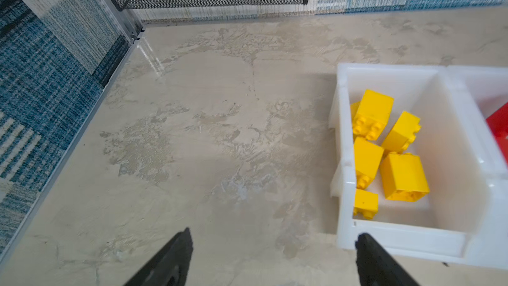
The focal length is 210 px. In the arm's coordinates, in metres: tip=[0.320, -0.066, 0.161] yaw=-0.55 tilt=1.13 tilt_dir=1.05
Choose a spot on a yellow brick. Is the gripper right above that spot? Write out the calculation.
Yellow brick: pixel (401, 168)
Going straight down, the gripper lands at: (285, 275)
Gap right in the image ≈ 0.125 m
Gap up in the image ≈ 0.085 m
Image right, in the arm's axes = (cos(yaw), sin(yaw)) = (cos(-0.55), sin(-0.55)) = (0.853, -0.523)
Image up, in the arm's axes = (-sin(yaw), cos(yaw)) = (0.523, 0.853)
Move = gap right × image right + gap up × image up = 0.125 × (0.853, -0.523) + 0.085 × (0.523, 0.853) = (0.151, 0.007) m
New position = tip + move = (0.320, -0.066) + (0.151, 0.007) = (0.471, -0.059) m
Distance to move = √(0.151² + 0.007²) = 0.151 m
Lined up (within 0.02 m)? 0.151 ≥ 0.02, so no
